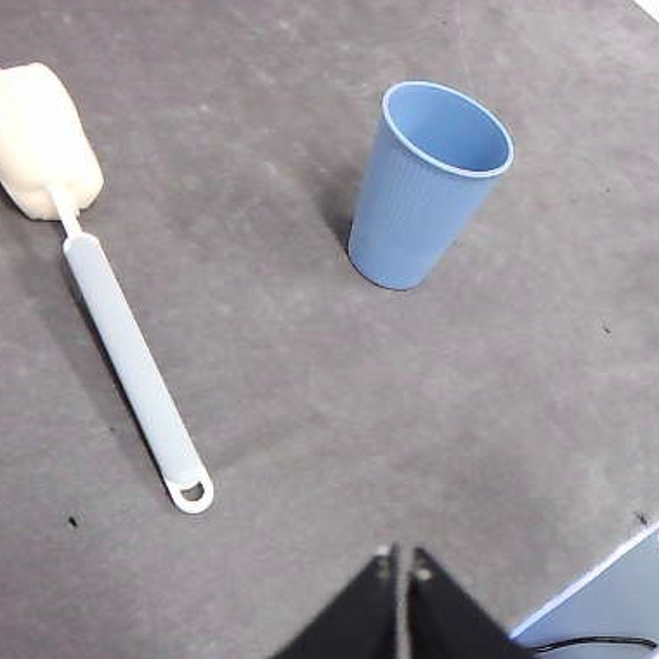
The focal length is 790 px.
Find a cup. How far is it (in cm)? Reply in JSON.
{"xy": [434, 198], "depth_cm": 44.6}
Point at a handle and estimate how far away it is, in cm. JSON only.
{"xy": [188, 482], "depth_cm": 37.1}
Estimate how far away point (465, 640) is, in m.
0.097
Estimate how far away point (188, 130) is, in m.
0.535
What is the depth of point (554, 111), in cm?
74.7
